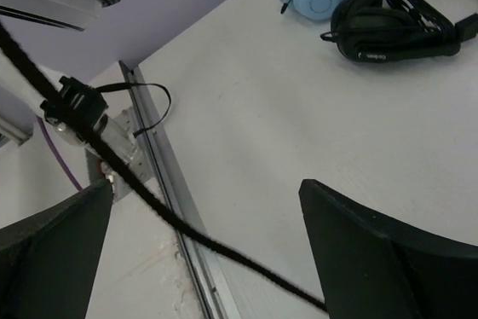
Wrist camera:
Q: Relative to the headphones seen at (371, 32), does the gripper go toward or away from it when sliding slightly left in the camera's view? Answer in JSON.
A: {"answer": "away from"}
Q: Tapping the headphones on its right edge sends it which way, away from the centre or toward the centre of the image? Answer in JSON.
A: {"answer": "toward the centre"}
